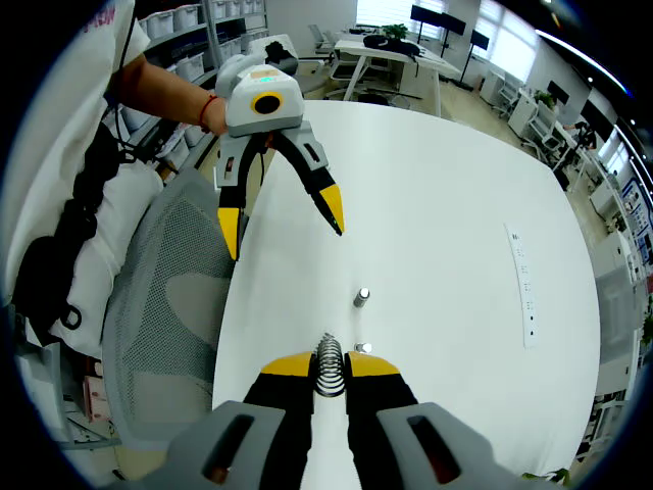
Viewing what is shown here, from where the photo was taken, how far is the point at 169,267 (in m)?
0.27

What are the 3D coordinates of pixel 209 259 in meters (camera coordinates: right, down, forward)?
(-0.212, 0.012, 0.334)

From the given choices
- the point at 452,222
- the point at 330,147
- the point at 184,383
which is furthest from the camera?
the point at 330,147

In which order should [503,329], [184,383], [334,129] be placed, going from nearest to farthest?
[184,383] → [503,329] → [334,129]

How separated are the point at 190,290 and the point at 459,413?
498 millimetres

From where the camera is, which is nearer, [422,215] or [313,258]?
[313,258]

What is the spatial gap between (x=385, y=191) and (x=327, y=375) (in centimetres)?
39.4

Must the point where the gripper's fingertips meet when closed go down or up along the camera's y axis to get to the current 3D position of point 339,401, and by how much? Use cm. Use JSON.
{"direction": "down", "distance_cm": 15.4}

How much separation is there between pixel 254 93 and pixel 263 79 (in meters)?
0.02

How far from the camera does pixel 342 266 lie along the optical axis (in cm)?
35.0

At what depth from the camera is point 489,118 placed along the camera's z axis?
7.224 feet

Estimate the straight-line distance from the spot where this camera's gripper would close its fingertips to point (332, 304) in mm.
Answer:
198

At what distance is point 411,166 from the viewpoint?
1.510ft

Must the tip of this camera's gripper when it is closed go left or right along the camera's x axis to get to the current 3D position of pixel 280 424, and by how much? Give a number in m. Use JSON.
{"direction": "left", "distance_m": 0.019}

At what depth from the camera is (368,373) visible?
0.274 feet

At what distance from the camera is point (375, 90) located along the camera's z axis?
213.0 cm

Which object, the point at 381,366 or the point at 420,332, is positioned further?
the point at 420,332

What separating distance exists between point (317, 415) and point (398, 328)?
18.3cm

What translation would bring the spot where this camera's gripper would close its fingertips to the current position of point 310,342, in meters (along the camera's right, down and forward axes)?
(-0.034, 0.071, 0.172)

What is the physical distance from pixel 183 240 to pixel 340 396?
1.117ft

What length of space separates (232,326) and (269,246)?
0.15m

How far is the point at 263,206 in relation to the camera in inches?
15.86

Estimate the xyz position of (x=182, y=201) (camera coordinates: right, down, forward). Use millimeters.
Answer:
(-236, -81, 275)

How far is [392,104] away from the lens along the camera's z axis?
196.8 centimetres

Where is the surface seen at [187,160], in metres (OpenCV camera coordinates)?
(-1.183, -0.758, 1.365)

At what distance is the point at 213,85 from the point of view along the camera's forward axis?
4.495 feet

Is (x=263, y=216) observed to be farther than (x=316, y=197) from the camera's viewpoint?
Yes
